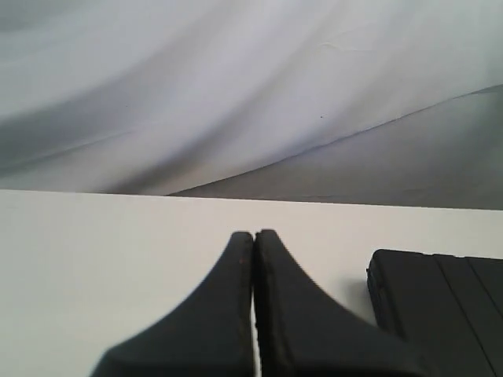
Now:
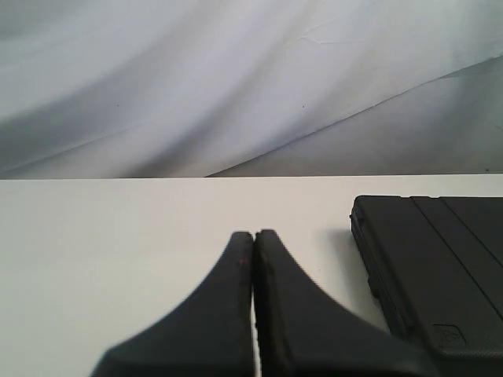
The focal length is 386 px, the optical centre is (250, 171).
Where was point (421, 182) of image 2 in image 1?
[443, 218]
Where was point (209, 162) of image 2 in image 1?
[218, 168]
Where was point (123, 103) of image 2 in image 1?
[131, 104]
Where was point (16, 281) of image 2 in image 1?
[10, 328]
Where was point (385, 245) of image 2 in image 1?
[406, 326]
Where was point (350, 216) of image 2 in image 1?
[368, 270]
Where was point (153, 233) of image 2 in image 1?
[156, 272]
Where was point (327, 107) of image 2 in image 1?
[346, 118]
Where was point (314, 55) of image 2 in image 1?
[337, 63]
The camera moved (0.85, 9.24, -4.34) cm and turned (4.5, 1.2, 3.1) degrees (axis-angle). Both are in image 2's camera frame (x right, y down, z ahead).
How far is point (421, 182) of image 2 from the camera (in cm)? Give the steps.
Match in image 1: (443, 218)
Lens distortion: small
Without the rotation = (443, 218) rotated by (-4.5, -1.2, -3.1) degrees = (438, 238)
Disparity in y = 238 - 182 = 56 px
Pixels from centre = 238 - 171 = 67 px
Depth = (focal length * move down - pixels from centre * move ahead) / disparity = (386 * 9.24 - 67 * (-4.34)) / 56 = (3566.64 - (-290.78)) / 56 = 3857.42 / 56 = 68.9 cm
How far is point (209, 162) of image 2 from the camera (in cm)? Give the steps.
Match in image 1: (218, 168)
Lens distortion: small
Without the rotation = (218, 168) rotated by (-4.5, -1.2, -3.1) degrees = (210, 200)
Disparity in y = 200 - 162 = 38 px
Pixels from centre = 200 - 171 = 29 px
Depth = (focal length * move down - pixels from centre * move ahead) / disparity = (386 * 9.24 - 29 * (-4.34)) / 38 = (3566.64 - (-125.86)) / 38 = 3692.5 / 38 = 97.2 cm
